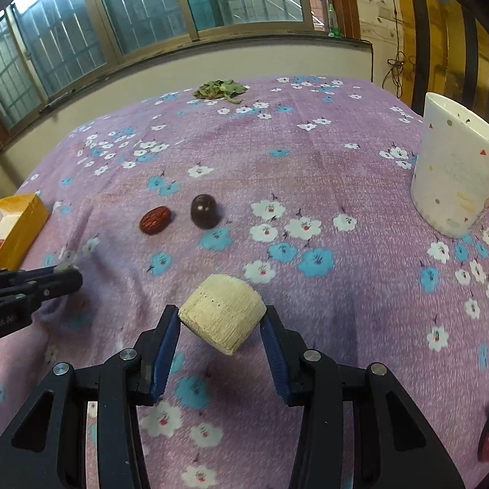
Q1. Please work out how wide the dark fruit at pixel (205,216) is. I need it in cm. Use a full sentence.
A1. For the dark fruit at pixel (205,216), the width is 2.1 cm.

Q2. Need depth of the dark fruit at pixel (205,216) from the camera. I need it in cm. Use a full sentence.
A2. From the look of it, the dark fruit at pixel (205,216) is 17.5 cm from the camera.

